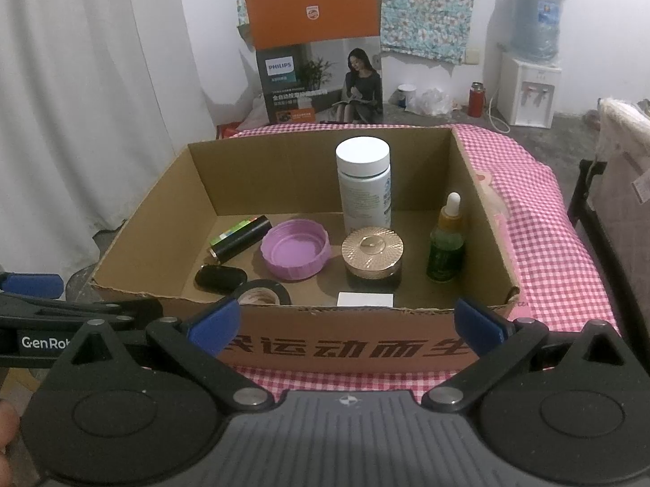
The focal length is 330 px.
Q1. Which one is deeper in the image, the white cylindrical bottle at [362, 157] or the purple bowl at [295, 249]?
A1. The purple bowl.

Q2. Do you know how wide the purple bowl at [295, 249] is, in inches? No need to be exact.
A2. About 3 inches.

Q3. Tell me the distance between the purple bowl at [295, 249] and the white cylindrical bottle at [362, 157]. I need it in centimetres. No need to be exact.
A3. About 13 centimetres.

